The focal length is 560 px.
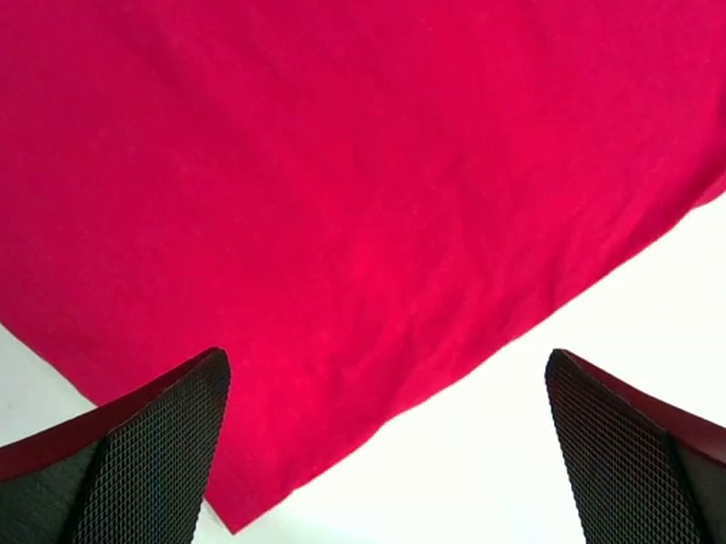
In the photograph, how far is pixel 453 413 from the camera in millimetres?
364

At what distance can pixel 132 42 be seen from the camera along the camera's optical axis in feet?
0.893

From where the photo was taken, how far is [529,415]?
38.0 centimetres

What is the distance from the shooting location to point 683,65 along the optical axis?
33.7 centimetres

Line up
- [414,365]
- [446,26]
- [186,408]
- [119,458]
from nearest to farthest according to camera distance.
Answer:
[119,458] → [186,408] → [446,26] → [414,365]

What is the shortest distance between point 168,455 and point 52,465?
0.034 meters

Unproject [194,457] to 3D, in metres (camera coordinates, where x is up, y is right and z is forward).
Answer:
(-0.040, -0.036, 0.121)

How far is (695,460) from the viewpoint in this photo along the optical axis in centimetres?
7.3

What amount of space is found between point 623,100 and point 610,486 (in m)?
0.296

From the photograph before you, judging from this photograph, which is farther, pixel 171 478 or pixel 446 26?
pixel 446 26

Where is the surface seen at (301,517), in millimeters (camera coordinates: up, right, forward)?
(-158, -39, 358)

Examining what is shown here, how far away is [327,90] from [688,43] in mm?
225

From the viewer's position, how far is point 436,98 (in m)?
0.309

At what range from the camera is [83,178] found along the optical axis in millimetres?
282

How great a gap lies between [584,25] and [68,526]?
34.2 centimetres

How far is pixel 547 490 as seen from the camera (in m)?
0.401

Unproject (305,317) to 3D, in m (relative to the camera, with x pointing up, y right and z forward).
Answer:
(-0.026, -0.032, 0.323)

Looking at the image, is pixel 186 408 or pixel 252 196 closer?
pixel 186 408

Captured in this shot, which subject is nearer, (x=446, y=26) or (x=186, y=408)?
(x=186, y=408)

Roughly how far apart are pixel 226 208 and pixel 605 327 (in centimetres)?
25.8

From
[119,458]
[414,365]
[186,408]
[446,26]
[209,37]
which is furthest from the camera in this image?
[414,365]

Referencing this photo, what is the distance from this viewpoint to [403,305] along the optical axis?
33.3 centimetres

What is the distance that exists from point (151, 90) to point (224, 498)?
0.232m
